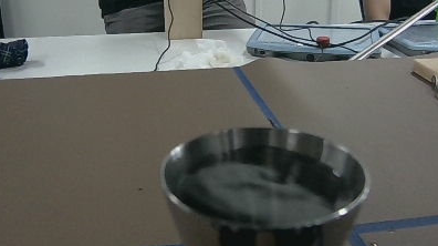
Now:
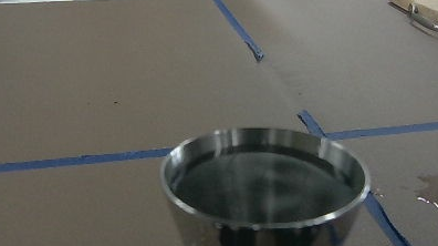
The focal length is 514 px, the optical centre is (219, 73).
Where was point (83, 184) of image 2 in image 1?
out of view
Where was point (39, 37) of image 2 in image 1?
[65, 115]
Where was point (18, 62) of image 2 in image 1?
[44, 143]
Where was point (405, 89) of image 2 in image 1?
[433, 172]
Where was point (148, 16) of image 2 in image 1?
[171, 90]
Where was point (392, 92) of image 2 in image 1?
[419, 176]
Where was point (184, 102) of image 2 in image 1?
hidden
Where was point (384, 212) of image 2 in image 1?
out of view
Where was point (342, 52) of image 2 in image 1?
[366, 130]
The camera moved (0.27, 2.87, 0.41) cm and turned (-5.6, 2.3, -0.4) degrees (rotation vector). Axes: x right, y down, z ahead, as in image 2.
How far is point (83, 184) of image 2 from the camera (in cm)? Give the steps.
Same point in image 1: out of view, so can't triangulate
Estimated depth ≈ 31.8 cm
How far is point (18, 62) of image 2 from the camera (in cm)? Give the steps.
Same point in image 1: (44, 143)
Lens distortion: small
With the camera's turn undone = (44, 143) rotated by (5.6, -2.3, 0.4) degrees = (22, 92)
Parallax in y = 92 - 62 = 30 px
Pixels from centre = 92 - 73 = 19 px
Depth = (focal length × move down - pixels from centre × move ahead) / parallax = (514 × 2.87 - 19 × 0.41) / 30 = (1475.18 - 7.79) / 30 = 1467.39 / 30 = 48.9 cm
